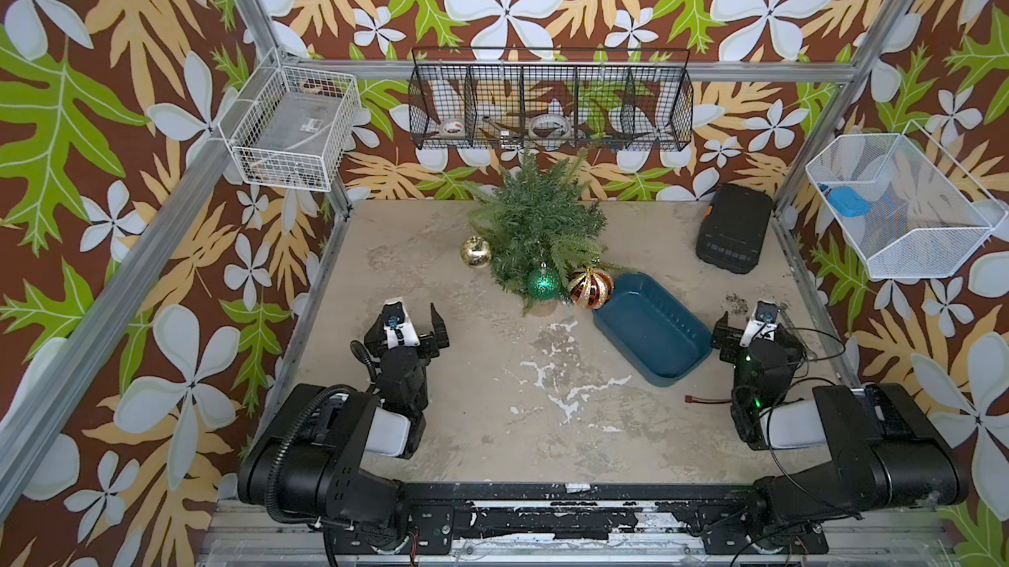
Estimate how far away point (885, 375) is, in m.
0.893
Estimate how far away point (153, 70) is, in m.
0.645
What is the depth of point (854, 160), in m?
0.986
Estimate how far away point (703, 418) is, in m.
0.887
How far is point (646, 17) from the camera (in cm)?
88.7
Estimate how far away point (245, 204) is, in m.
0.864
